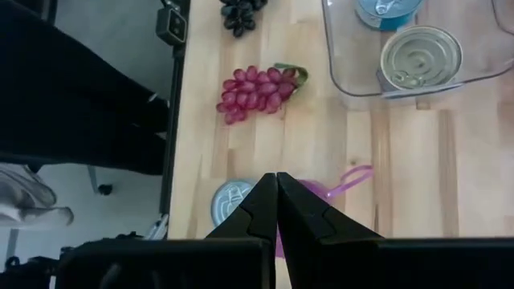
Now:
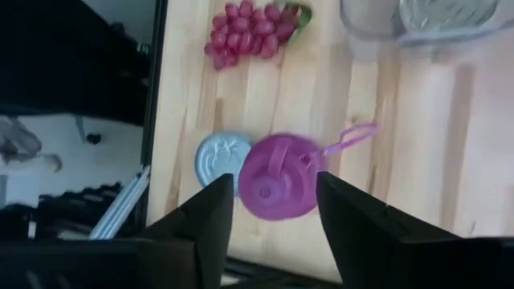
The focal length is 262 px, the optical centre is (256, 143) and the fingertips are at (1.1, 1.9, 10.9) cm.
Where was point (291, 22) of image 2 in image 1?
[291, 82]
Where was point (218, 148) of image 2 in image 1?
[232, 195]
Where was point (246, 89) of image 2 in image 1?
[255, 140]
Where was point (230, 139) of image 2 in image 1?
[243, 186]
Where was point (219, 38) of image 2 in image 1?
[229, 98]
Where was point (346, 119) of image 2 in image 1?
[346, 162]
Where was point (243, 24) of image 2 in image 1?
[250, 86]
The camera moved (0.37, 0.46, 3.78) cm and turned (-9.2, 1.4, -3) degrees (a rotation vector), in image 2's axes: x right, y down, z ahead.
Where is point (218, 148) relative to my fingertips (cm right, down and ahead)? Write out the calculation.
In image 1: (232, 195)
Lens distortion: small
Without the rotation = (232, 195) rotated by (9.2, -1.4, 3) degrees = (224, 151)
Shift in x = 224 - 218 = 6 px, too small to triangulate
Estimated depth ≈ 33.8 cm
Right of the camera = (x - centre x) × depth / focal length = (218 - 256) × 33.8 / 262 = -4.9 cm
Down from the camera = (y - centre y) × depth / focal length = (148 - 143) × 33.8 / 262 = 0.6 cm
Offset = (right, down, depth) - fingertips = (-4.9, 0.6, 33.8) - (1.1, 1.9, 10.9) = (-6.0, -1.3, 22.9) cm
Between the fingers? no
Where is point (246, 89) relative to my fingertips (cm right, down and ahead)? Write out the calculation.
In image 1: (255, 140)
Lens distortion: small
Without the rotation = (255, 140) rotated by (9.2, -1.4, 3) degrees = (250, 97)
Shift in y = 97 - 89 = 8 px, too small to triangulate
Estimated depth ≈ 36.0 cm
Right of the camera = (x - centre x) × depth / focal length = (246 - 256) × 36.0 / 262 = -1.4 cm
Down from the camera = (y - centre y) × depth / focal length = (89 - 143) × 36.0 / 262 = -7.4 cm
Offset = (right, down, depth) - fingertips = (-1.4, -7.4, 36.0) - (1.1, 1.9, 10.9) = (-2.5, -9.3, 25.1) cm
Between the fingers? no
